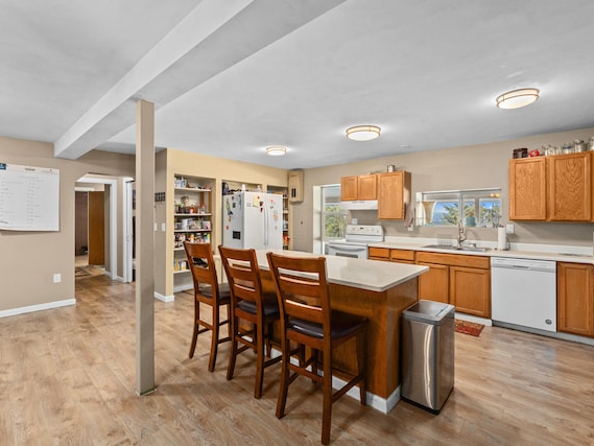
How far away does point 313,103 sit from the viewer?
9.54 ft

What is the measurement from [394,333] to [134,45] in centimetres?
262

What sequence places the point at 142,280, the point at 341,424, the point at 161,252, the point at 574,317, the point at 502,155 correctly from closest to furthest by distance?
1. the point at 341,424
2. the point at 142,280
3. the point at 574,317
4. the point at 502,155
5. the point at 161,252

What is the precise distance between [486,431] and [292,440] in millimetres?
1215

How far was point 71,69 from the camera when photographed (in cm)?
231

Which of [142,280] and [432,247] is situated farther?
[432,247]

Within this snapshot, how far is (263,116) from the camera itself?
10.7ft

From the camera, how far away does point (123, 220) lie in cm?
641

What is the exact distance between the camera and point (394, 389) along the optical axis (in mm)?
2096

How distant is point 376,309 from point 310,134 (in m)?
2.59

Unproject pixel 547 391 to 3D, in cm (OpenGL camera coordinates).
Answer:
(195, -130, -224)

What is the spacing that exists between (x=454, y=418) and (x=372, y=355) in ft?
2.14

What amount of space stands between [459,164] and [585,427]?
348 cm

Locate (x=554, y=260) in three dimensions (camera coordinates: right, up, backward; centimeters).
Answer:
(288, -42, -322)

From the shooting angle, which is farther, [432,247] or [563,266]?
[432,247]

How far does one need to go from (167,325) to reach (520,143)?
17.0ft

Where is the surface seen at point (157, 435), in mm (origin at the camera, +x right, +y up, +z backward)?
(-856, -1303, -1859)

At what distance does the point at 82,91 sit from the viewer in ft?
8.83

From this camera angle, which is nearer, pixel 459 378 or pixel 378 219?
pixel 459 378

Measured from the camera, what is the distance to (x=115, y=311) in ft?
14.2

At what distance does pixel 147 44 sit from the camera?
1.96 m

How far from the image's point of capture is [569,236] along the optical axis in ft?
11.8

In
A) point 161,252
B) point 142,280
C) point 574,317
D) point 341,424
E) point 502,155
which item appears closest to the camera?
point 341,424
